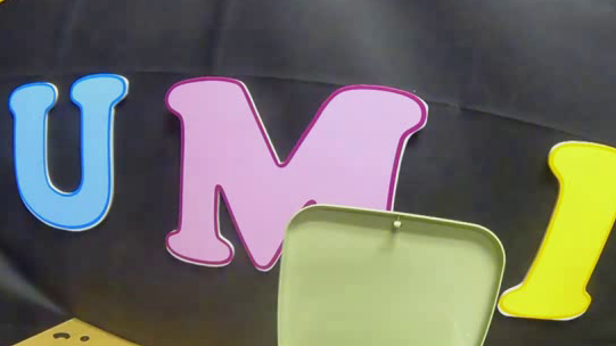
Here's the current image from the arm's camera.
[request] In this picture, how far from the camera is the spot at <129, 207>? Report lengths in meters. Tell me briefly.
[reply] 0.543 m from the camera.
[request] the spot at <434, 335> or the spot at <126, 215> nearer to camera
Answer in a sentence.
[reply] The nearer one is the spot at <434, 335>.
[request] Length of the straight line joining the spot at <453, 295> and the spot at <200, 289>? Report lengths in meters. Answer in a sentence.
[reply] I get 0.429 m.
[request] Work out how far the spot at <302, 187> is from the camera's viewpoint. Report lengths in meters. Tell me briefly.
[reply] Maybe 0.467 m.
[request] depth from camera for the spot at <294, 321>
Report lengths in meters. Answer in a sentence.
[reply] The camera is 0.307 m from the spot at <294, 321>.
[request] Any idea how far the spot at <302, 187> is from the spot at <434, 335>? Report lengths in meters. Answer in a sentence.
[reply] My estimate is 0.266 m.
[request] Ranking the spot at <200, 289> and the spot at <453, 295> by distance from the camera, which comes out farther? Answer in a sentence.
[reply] The farther one is the spot at <200, 289>.
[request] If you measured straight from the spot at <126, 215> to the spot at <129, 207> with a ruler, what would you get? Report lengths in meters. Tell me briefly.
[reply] About 0.018 m.
